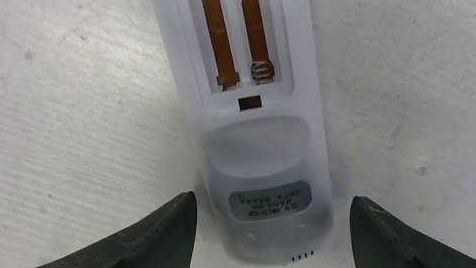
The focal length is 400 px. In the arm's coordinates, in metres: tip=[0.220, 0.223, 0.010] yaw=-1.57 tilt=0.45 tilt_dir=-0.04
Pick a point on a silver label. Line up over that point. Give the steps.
Silver label: at (289, 199)
Going straight down, the gripper lands at: (272, 203)
Offset right in the image ≈ 0.006 m
Offset up in the image ≈ 0.010 m
Image right, in the arm's axes = (cos(yaw), sin(yaw)) = (cos(-1.57), sin(-1.57)) = (0.001, -1.000)
Image up, in the arm's axes = (-sin(yaw), cos(yaw)) = (1.000, 0.001)
Move = offset right × image right + offset up × image up = 0.006 × (0.001, -1.000) + 0.010 × (1.000, 0.001) = (0.010, -0.006) m
New position = tip + move = (0.220, 0.223) + (0.010, -0.006) = (0.230, 0.217) m
Length of the move = √(0.010² + (-0.006)²) = 0.012 m
Lined up before moving (within 0.02 m)? 0.012 < 0.02, so yes
